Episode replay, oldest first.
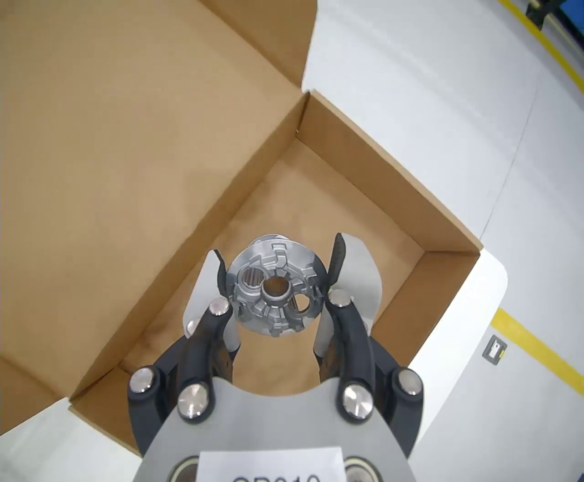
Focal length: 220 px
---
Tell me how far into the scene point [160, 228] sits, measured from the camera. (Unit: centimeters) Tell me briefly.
Estimated at 15.5 cm.
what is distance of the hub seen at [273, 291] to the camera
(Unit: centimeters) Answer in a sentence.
It's 11.3 cm away.
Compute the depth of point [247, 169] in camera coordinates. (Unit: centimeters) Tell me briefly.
Looks like 17.0 cm.
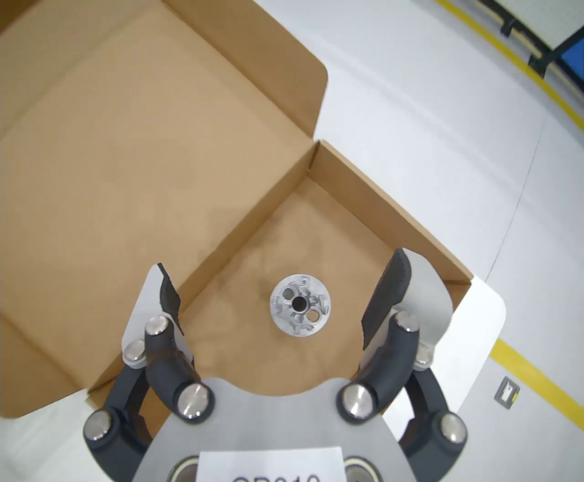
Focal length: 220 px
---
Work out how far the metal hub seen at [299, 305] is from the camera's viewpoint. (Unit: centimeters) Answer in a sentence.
The metal hub seen at [299, 305] sits about 19.8 cm away.
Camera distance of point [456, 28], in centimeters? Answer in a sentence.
It's 96.1 cm away.
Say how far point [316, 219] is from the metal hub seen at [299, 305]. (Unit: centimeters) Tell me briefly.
About 10.7 cm apart.
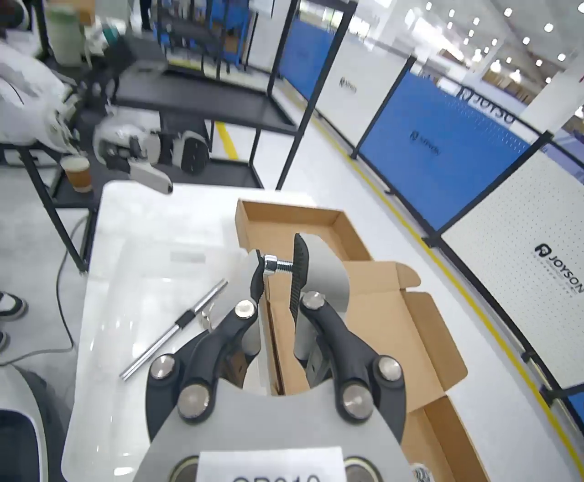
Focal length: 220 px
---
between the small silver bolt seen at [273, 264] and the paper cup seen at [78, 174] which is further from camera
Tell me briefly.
Farther: the paper cup
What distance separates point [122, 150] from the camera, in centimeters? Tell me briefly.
Maybe 24.0 cm.
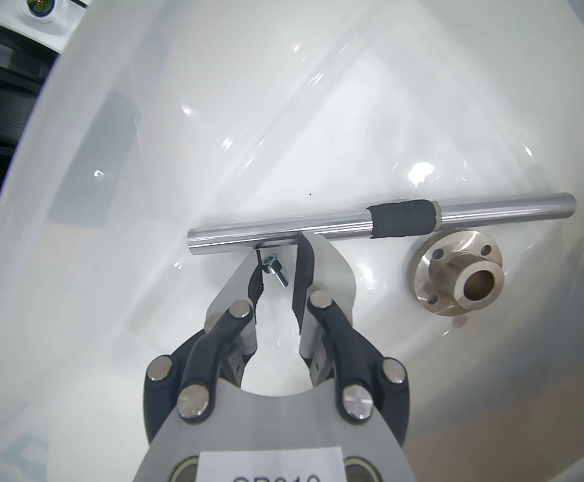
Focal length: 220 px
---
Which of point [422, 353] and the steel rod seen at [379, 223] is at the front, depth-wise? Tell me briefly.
The steel rod seen at [379, 223], I think.
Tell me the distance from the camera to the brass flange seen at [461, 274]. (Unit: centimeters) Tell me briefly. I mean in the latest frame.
11.7 cm or so.
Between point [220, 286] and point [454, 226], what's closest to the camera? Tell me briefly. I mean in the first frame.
point [220, 286]
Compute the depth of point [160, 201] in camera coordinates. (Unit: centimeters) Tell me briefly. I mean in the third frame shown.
Somewhere near 51.6 cm.
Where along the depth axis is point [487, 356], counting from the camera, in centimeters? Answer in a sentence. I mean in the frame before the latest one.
I'd estimate 129.3 cm.
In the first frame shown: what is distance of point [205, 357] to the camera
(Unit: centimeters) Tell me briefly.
Maybe 6.9 cm.
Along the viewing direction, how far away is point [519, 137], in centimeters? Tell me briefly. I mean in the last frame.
Looks like 12.4 cm.
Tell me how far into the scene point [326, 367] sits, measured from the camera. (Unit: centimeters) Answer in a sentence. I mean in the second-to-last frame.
The camera is 7.2 cm from point [326, 367].
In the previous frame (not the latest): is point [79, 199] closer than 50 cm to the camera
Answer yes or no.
No.
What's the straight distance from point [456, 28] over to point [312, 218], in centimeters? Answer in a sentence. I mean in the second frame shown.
My estimate is 147.6 cm.
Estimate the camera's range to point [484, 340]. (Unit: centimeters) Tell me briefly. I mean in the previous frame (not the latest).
Roughly 138.1 cm.
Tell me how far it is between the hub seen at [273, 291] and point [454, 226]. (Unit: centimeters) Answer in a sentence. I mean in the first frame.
I get 18.2 cm.
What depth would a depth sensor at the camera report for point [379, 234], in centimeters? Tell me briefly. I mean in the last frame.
Maybe 12.8 cm.
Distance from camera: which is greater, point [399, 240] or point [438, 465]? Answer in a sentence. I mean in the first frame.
I think point [438, 465].
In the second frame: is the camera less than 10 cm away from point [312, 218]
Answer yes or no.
No.
